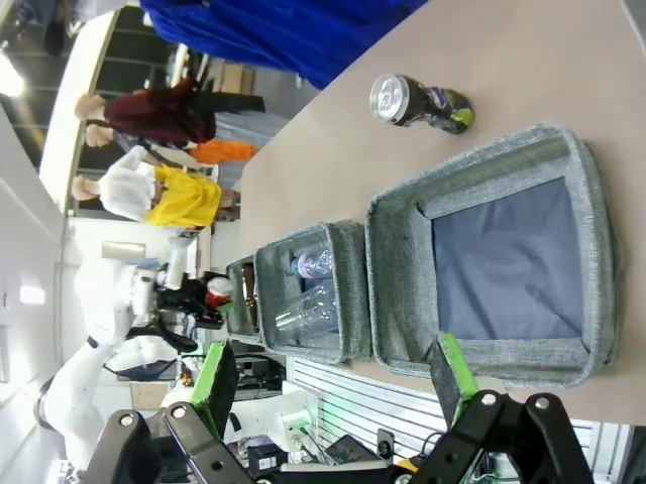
How far does the dark can located at (x=419, y=104) lie from the point of view of this shot?
Approximately 1.2 ft
Depth reading at point (x=383, y=227)?
Approximately 1.6 ft
Determine whether point (x=122, y=241) is located at a distance greater than 8 ft from the camera.
Yes
Give the depth of point (x=18, y=375) relative to the camera.
Approximately 8.3 ft
Given 20 ft, is point (x=215, y=237) nearer the camera than that?
Yes
From the viewpoint of this shot, is point (x=176, y=130) under 3 ft away?
No
Please determine how far apart point (x=284, y=179) and the dark can located at (x=419, y=104) are.
Approximately 1.9 ft
Is the gap between the camera and point (x=58, y=358) smaller than 20 ft?
Yes
